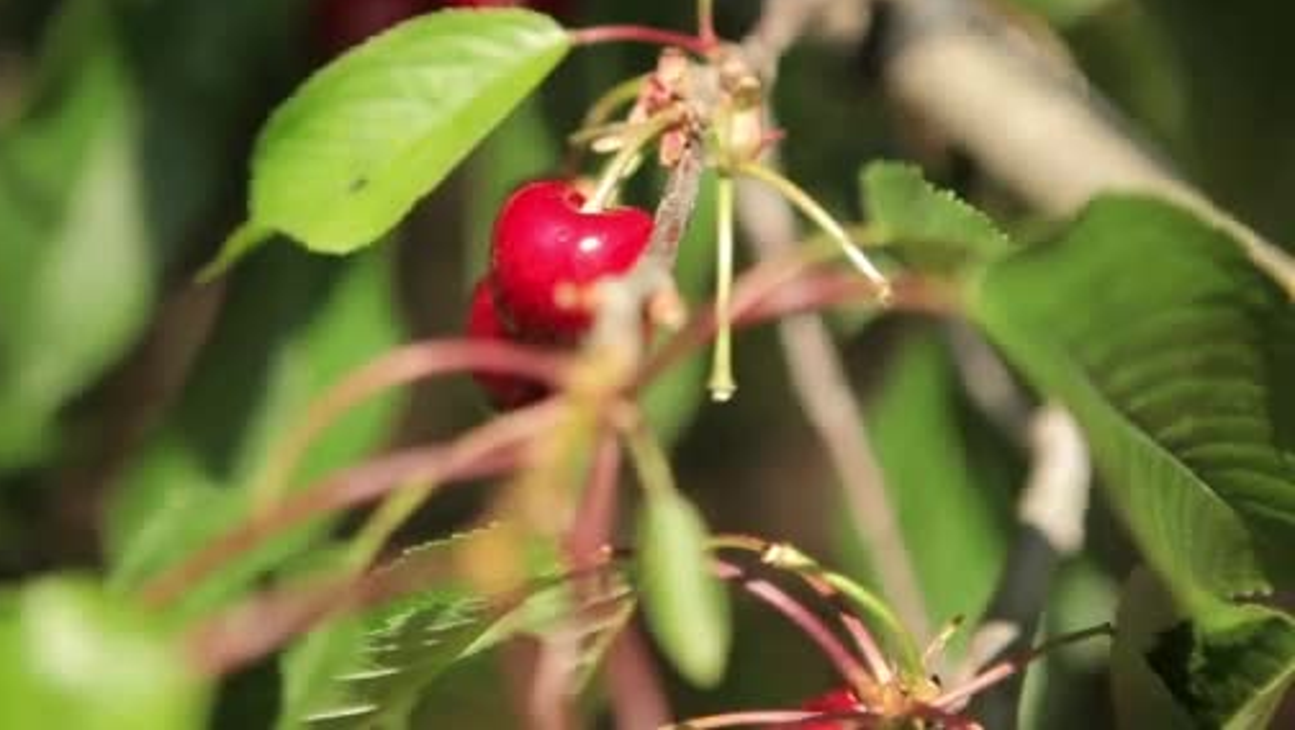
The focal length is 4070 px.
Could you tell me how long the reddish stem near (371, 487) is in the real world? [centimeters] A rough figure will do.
5 cm
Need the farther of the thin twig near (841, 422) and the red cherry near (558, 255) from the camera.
the thin twig
